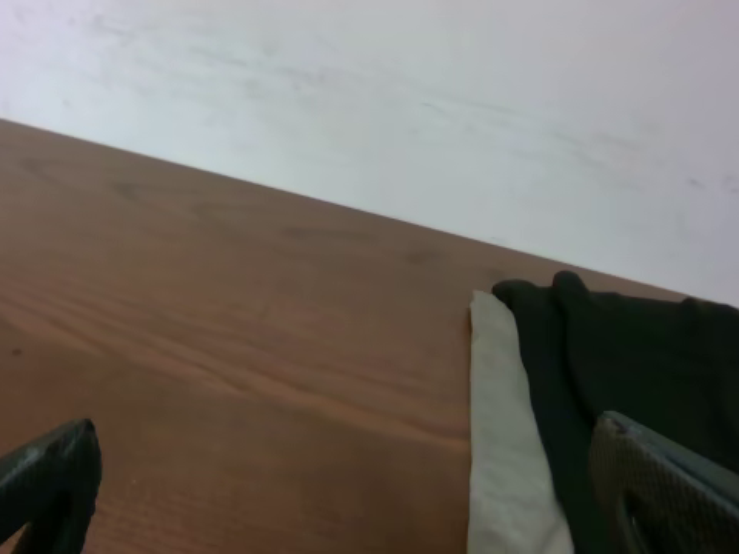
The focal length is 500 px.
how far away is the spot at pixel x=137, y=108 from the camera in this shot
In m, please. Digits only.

0.598

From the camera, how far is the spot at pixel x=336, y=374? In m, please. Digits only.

0.363

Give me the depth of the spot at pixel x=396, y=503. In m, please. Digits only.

0.284

